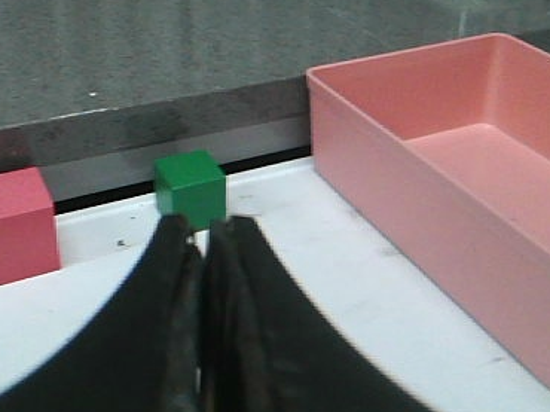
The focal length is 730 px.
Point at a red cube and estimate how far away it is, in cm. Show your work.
Position in the image: (8, 206)
Edge pixels: (0, 174), (26, 276)
Size in the image = √((26 − 0)² + (276 − 174)²) = 105 px
Actual size ≈ 8.1 cm
Depth = focal length × actual size ÷ size in the image = 730 × 8.1 ÷ 105 = 56.3 cm
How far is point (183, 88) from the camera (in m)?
0.645
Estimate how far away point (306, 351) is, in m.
0.076
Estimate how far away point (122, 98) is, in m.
0.626
